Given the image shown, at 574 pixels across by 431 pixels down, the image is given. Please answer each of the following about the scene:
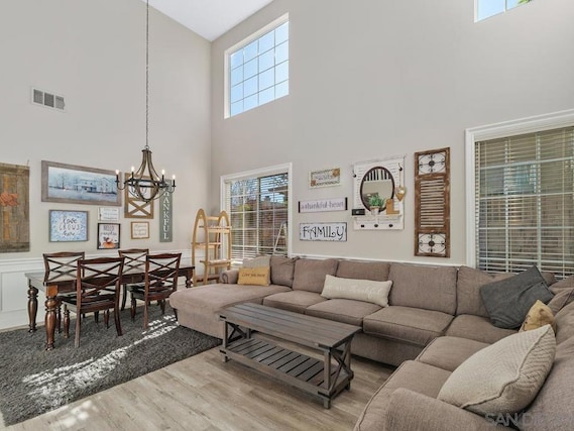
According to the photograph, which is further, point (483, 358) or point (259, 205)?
point (259, 205)

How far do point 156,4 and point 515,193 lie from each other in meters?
6.06

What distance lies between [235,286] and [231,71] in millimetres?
4254

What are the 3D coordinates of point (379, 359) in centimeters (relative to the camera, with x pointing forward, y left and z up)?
(267, -83, -129)

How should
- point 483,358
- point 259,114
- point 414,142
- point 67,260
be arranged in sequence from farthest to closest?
point 259,114 → point 67,260 → point 414,142 → point 483,358

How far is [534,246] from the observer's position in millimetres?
2824

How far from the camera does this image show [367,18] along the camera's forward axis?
389 cm

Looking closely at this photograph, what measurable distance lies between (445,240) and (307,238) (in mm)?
1886

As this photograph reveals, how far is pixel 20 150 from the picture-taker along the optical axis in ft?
13.0

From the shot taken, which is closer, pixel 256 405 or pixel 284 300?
pixel 256 405

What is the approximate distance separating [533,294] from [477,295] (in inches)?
17.7

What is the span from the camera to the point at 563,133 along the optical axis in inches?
107

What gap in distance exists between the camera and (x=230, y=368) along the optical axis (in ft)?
8.79

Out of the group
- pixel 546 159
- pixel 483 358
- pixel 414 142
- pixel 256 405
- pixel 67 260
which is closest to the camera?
pixel 483 358

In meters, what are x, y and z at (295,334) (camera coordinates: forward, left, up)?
(2.26, -0.06, -0.90)

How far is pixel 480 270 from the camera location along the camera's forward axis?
2.99m

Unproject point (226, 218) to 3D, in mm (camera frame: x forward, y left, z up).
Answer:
(5526, 1106, -56)

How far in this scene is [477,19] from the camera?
313cm

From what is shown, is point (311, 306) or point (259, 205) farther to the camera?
point (259, 205)

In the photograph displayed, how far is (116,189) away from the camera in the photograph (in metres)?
4.77

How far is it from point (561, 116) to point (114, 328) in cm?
521

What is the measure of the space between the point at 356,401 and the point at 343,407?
13 cm

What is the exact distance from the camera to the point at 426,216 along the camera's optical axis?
337 centimetres
